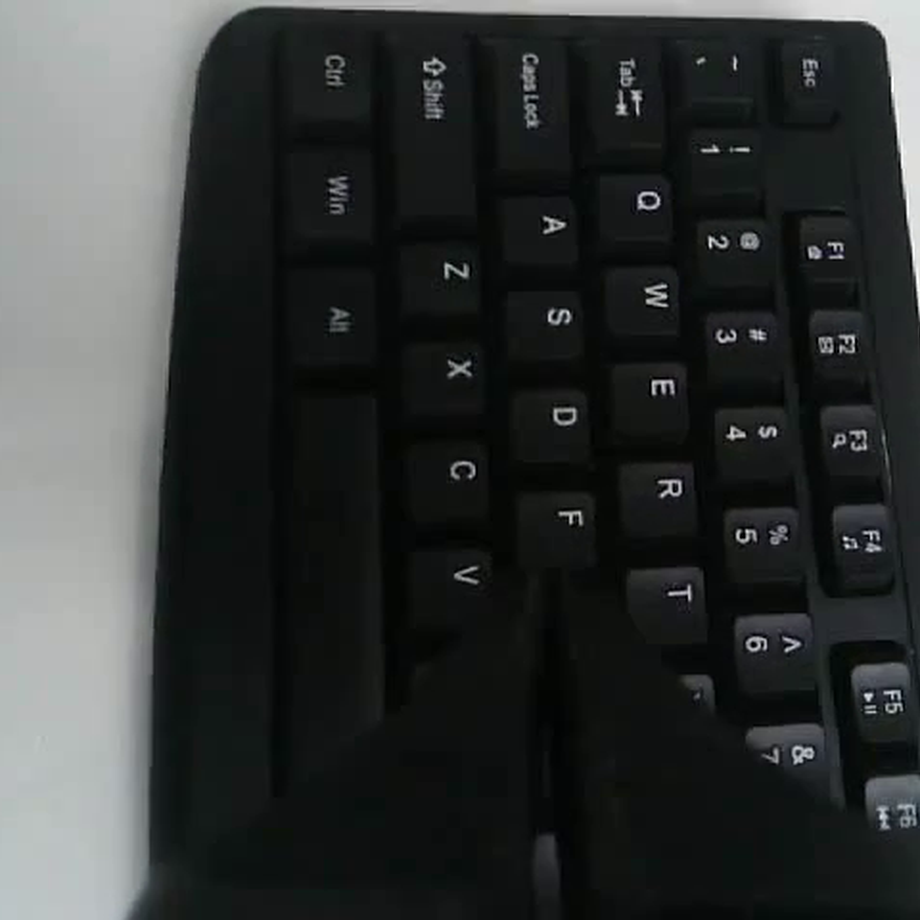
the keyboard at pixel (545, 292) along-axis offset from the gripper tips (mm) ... 73
